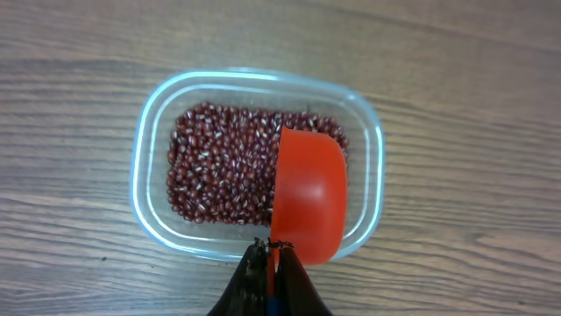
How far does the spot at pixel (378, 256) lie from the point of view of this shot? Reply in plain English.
From the viewpoint of this photo, the spot at pixel (378, 256) is 10.1in away.
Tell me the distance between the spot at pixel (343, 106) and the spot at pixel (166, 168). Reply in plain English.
The vector from the spot at pixel (343, 106) to the spot at pixel (166, 168) has a length of 5.1in.
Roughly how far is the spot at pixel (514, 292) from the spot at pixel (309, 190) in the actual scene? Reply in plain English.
As the crow flies, the spot at pixel (514, 292) to the spot at pixel (309, 190) is 11.3in.
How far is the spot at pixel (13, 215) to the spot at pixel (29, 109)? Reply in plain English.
Measured in 3D, the distance from the spot at pixel (13, 215) to the spot at pixel (29, 109) is 3.3in.
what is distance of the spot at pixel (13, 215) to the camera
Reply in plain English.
The spot at pixel (13, 215) appears at a camera distance of 8.7in.
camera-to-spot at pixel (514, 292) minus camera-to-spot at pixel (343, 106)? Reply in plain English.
Subtracting the depth of the spot at pixel (343, 106) from that of the spot at pixel (514, 292) gives 3.0in.
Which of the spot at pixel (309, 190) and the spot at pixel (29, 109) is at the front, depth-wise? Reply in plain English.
Depth-wise, of the spot at pixel (309, 190) and the spot at pixel (29, 109), the nearer is the spot at pixel (309, 190).
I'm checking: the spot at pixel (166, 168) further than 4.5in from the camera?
yes
